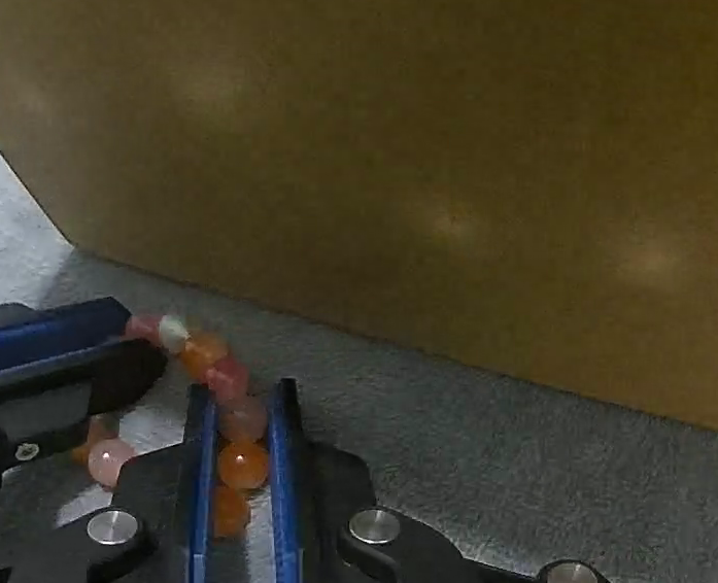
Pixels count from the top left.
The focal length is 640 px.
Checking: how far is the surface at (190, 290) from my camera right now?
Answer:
It's about 141 millimeters away.
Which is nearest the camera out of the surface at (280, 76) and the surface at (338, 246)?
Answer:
Should be the surface at (280, 76).
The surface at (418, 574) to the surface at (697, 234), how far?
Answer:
Close to 51 millimeters.
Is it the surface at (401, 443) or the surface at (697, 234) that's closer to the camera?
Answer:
That's the surface at (697, 234).
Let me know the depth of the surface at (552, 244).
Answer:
Its depth is about 77 millimeters.
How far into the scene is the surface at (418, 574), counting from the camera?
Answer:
73 millimeters, roughly.
